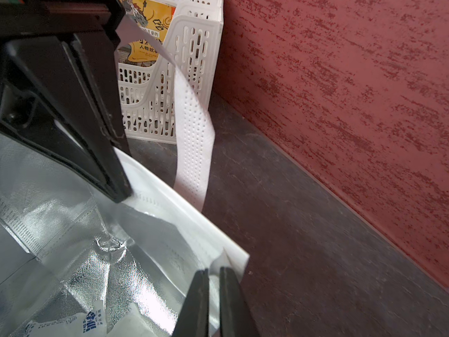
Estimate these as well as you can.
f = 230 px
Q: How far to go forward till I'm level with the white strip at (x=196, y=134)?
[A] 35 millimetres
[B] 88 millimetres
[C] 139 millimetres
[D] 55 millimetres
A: D
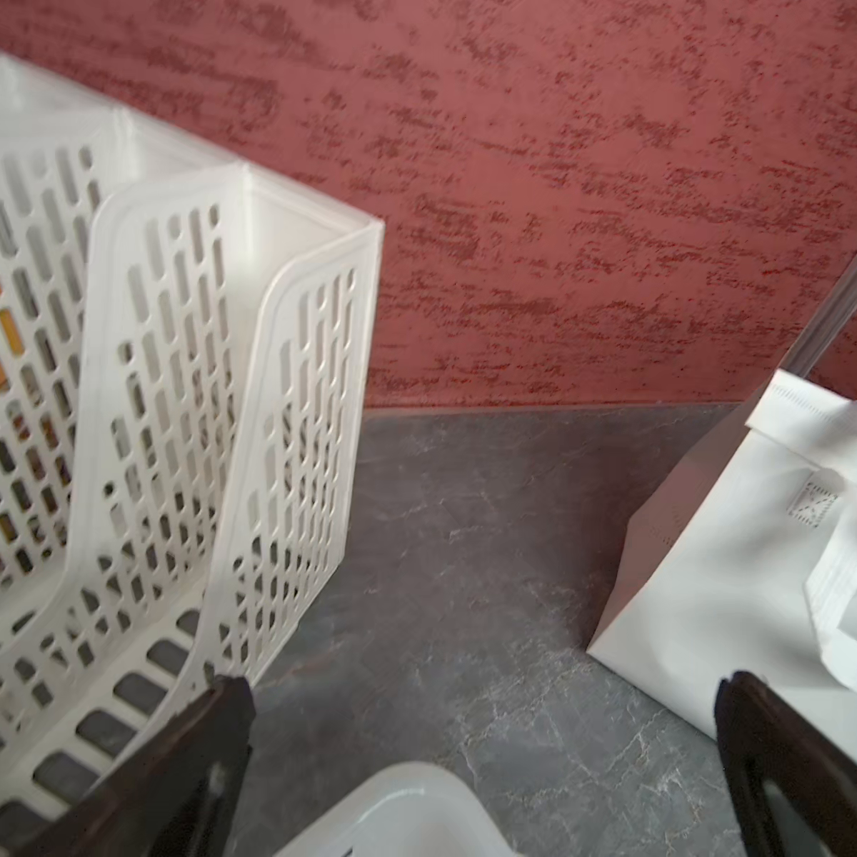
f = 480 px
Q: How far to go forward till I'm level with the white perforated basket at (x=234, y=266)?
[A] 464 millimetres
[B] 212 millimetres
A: B
